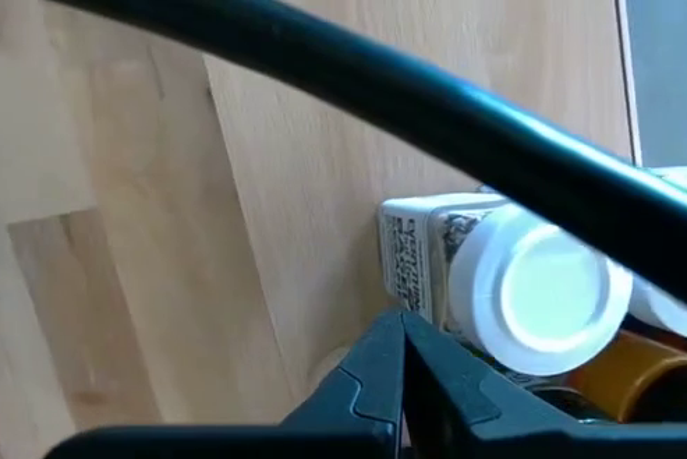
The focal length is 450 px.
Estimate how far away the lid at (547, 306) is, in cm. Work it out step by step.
True span ~ 4.3 cm
Opposite edges: (459, 252), (606, 343)
Span in the image = sqrt((606 - 459)**2 + (343 - 252)**2) = 173 px
Distance from the camera = focal length * true span / span in the image = 450 * 4.3 / 173 = 11.2 cm
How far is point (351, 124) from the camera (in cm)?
20.1
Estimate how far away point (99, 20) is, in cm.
21.6
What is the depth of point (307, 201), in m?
0.202
